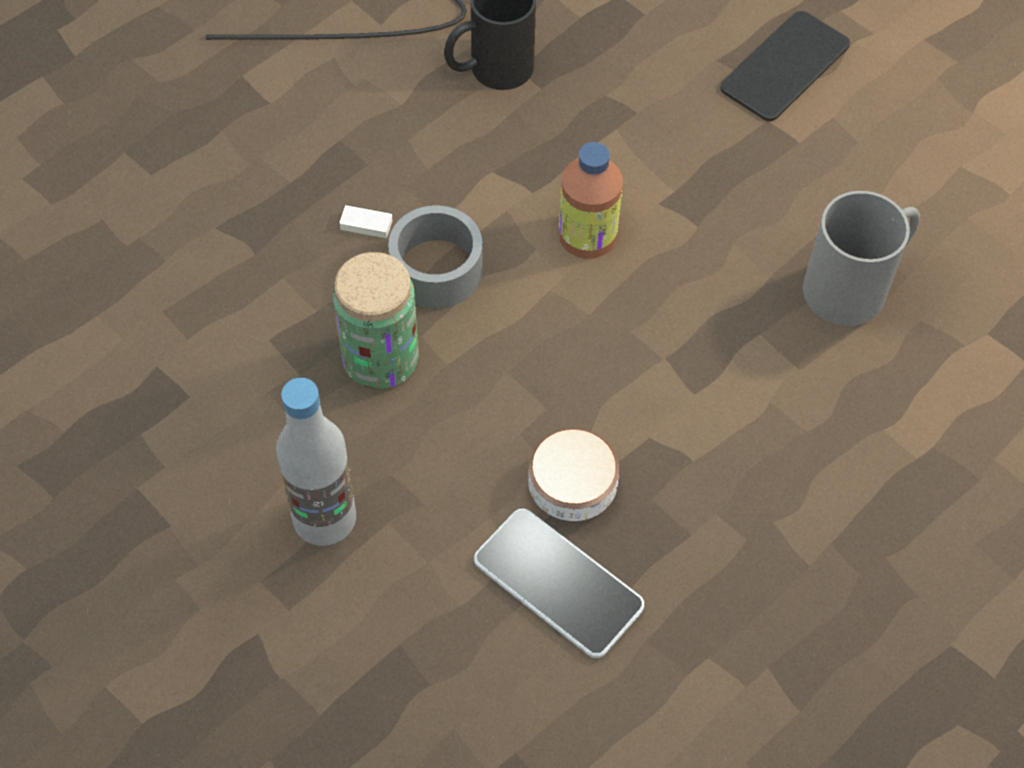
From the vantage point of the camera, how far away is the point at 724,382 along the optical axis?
1653 millimetres

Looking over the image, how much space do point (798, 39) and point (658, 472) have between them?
1.876 ft

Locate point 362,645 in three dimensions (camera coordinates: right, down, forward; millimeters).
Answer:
(-135, 236, 1509)

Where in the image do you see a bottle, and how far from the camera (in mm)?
(314, 468), 1434 mm

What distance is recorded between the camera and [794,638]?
4.976ft

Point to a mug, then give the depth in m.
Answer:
[863,236], 1.689 m

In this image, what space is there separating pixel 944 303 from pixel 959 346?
0.171 feet

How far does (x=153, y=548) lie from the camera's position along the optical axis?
155.6 cm

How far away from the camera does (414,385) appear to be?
1.648 m

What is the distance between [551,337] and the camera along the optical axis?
1678mm

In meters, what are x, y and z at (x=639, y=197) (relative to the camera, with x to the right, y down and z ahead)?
(0.135, -0.197, 1.768)

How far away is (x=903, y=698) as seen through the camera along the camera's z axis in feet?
4.885

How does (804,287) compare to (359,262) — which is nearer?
(359,262)

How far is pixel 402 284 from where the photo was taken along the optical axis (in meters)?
1.545

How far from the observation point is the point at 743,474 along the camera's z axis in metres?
1.601

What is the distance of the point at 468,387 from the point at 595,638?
0.292 m

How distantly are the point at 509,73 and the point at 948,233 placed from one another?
49.9 cm

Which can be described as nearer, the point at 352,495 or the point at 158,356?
the point at 352,495

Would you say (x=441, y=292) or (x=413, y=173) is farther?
(x=413, y=173)
